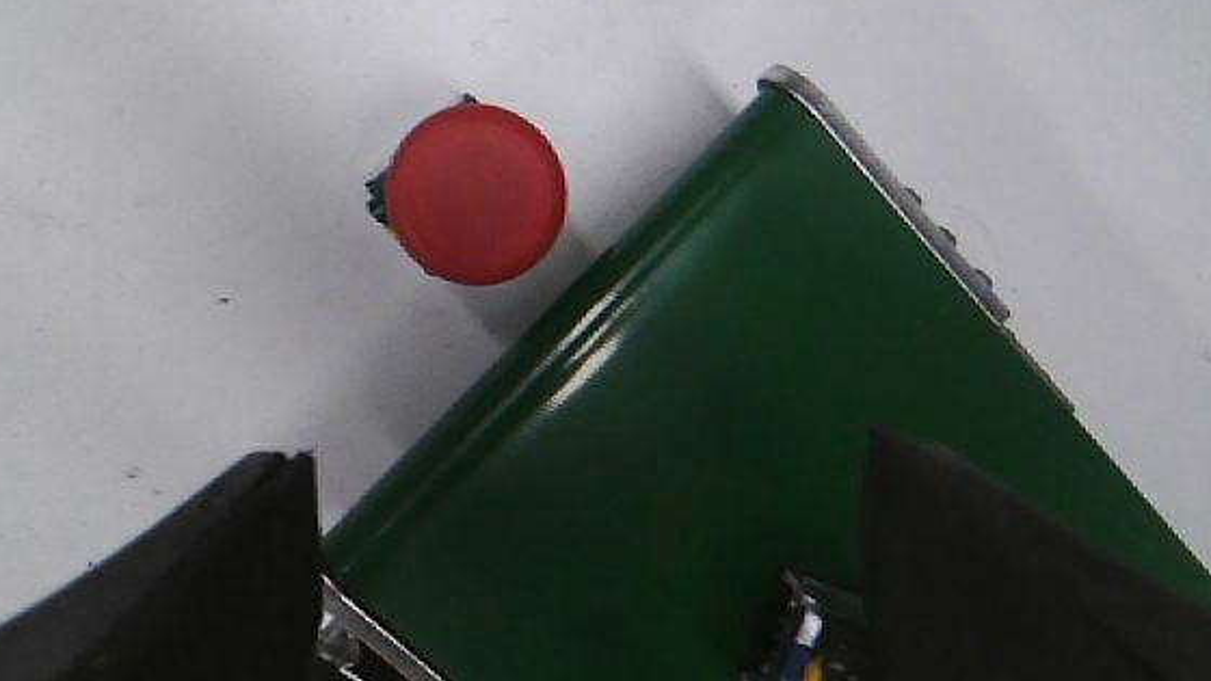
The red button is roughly 1.5 inches across.
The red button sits 8.8 inches from the camera.
